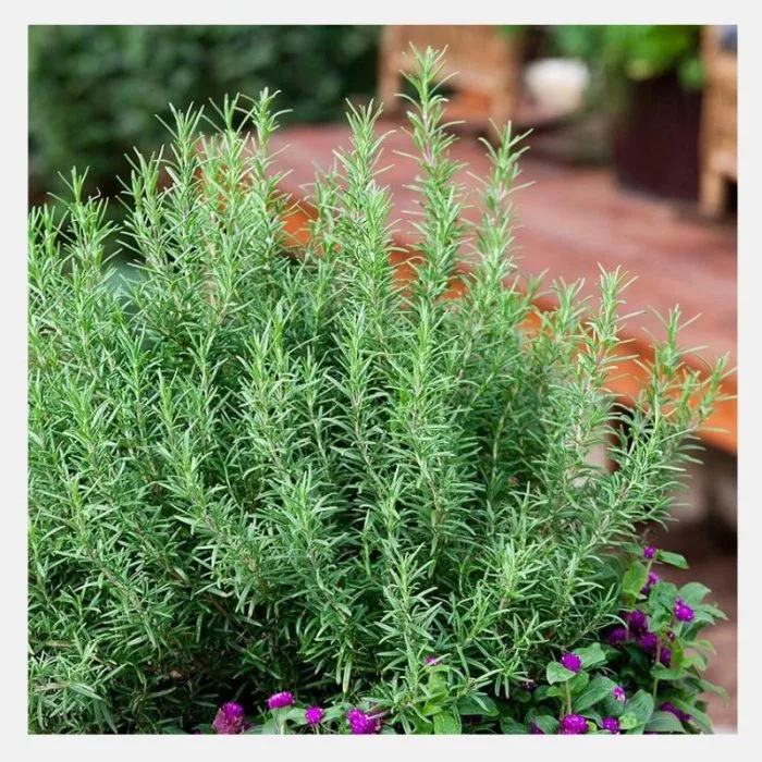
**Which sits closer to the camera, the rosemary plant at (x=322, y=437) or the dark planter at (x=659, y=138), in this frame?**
The rosemary plant

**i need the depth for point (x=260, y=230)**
~208.6 centimeters

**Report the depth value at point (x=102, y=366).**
~204.6 centimeters

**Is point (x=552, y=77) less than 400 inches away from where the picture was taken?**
Yep

